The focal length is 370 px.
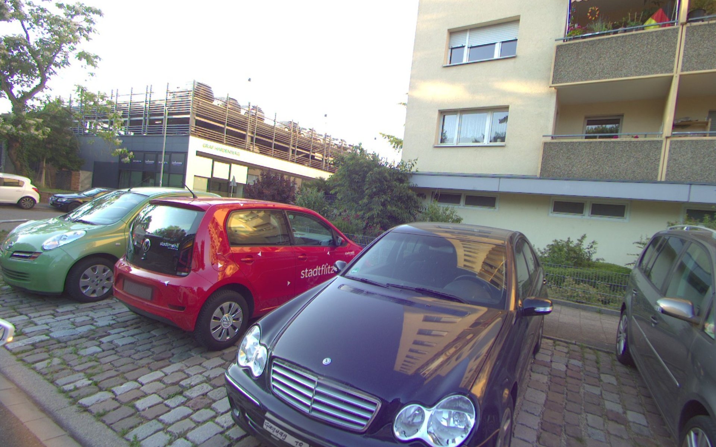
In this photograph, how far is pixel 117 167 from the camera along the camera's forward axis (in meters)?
32.3

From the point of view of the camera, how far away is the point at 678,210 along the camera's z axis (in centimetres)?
956

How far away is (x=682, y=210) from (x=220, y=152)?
28.7 metres

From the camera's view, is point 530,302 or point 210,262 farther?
point 210,262

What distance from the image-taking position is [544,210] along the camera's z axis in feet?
37.0

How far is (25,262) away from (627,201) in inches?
507

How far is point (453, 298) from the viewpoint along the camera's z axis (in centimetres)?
461

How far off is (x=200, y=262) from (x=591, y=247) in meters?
10.8

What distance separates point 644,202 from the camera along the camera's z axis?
994 centimetres

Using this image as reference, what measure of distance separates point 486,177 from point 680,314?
9425 mm

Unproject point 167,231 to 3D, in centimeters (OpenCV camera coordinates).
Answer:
(-231, -2, 444)

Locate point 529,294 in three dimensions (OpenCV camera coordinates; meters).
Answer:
(1.45, 0.50, 3.14)

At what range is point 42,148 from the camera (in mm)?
28741

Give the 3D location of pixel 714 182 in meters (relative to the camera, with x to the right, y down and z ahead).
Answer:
(8.53, -1.19, 8.84)

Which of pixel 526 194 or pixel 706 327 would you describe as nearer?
pixel 706 327

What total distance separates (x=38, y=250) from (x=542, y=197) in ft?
38.7

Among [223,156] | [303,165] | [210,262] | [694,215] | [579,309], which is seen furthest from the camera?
[303,165]

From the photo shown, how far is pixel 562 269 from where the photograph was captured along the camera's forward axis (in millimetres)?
8420

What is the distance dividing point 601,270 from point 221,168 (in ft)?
92.0

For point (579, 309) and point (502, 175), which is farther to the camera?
point (502, 175)

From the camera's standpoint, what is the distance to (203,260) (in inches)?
139

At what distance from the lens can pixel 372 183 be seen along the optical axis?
12705mm

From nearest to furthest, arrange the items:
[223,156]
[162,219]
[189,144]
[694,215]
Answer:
[162,219] < [694,215] < [189,144] < [223,156]
